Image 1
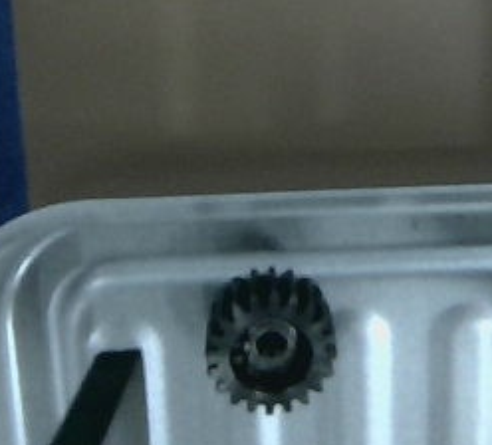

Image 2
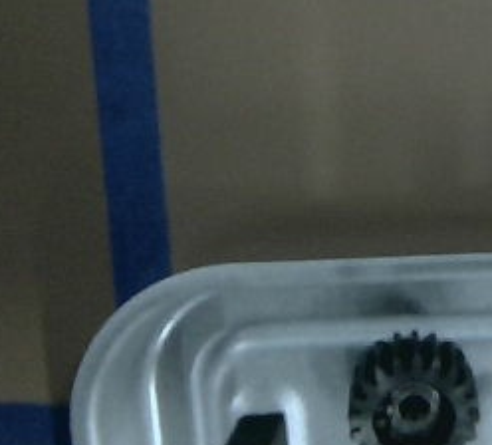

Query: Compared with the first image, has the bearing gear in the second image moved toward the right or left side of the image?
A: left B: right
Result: B
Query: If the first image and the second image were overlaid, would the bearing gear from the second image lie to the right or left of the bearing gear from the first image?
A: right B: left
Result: A
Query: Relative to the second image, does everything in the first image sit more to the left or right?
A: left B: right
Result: A
